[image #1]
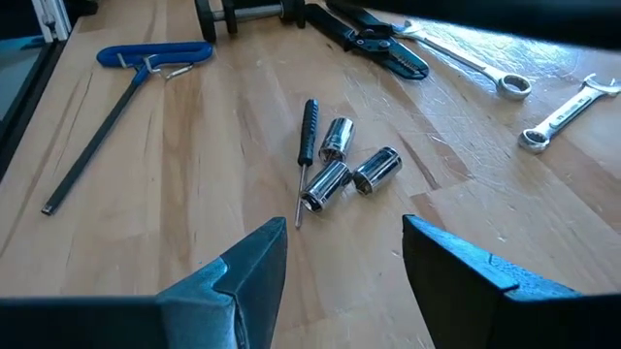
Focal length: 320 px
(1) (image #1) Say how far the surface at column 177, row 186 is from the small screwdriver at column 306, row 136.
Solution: Approx. 0.084 m
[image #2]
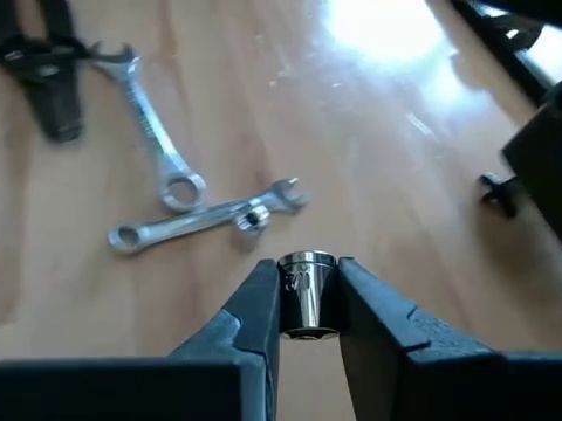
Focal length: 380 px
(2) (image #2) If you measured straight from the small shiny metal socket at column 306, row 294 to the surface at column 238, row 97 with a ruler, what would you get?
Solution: Approx. 0.201 m
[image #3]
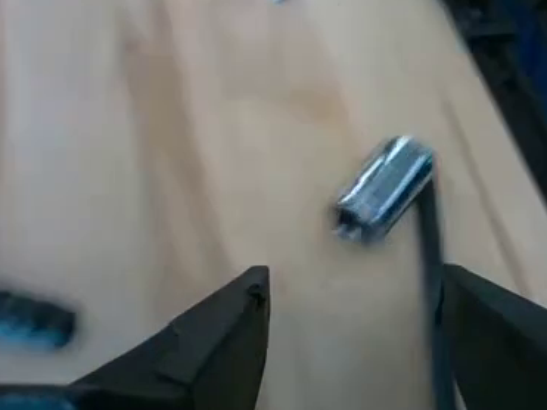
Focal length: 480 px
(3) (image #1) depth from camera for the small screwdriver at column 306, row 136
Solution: Approx. 0.199 m
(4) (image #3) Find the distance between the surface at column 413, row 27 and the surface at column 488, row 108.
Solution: Approx. 0.038 m
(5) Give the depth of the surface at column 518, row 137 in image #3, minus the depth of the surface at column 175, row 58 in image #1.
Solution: -0.121 m
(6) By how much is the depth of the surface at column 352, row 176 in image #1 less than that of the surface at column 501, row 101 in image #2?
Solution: 0.212 m
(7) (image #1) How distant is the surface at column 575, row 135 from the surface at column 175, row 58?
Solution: Approx. 0.308 m
